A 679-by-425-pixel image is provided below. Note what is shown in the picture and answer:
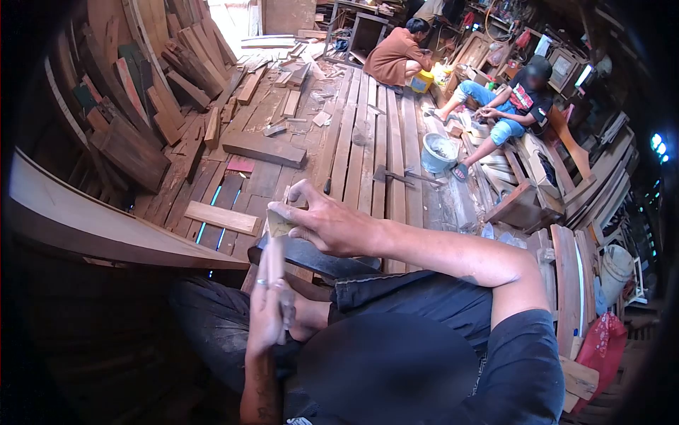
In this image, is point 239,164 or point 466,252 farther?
point 239,164

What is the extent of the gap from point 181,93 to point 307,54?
4.690 feet

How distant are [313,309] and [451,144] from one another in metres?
1.487

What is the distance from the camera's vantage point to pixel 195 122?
50.86 inches

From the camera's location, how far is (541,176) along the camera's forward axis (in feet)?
3.179

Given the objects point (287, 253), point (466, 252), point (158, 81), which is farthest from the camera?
point (158, 81)

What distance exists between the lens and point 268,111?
148.4 cm

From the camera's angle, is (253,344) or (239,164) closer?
(253,344)

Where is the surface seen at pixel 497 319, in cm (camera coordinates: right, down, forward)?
(19.7, 13.9, 20.1)

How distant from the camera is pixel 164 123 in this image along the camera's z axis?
3.409 feet

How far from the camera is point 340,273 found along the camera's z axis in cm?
42.2

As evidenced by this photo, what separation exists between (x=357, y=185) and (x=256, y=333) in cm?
97.2

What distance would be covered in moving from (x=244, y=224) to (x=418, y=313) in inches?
38.46

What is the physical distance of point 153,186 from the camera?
3.248 feet

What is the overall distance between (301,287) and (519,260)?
0.566 meters

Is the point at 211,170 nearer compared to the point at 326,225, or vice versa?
the point at 326,225

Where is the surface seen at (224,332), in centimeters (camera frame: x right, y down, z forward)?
(-25.9, 26.2, 36.3)

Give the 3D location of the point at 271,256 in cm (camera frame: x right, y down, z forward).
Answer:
(-12.0, 7.5, 33.8)

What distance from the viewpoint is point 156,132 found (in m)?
1.041

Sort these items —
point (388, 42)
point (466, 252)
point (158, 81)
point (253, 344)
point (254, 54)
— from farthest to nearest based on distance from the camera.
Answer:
point (254, 54) → point (388, 42) → point (158, 81) → point (253, 344) → point (466, 252)

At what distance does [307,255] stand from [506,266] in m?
0.361

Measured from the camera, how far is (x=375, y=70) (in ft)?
5.588

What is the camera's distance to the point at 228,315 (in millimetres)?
405
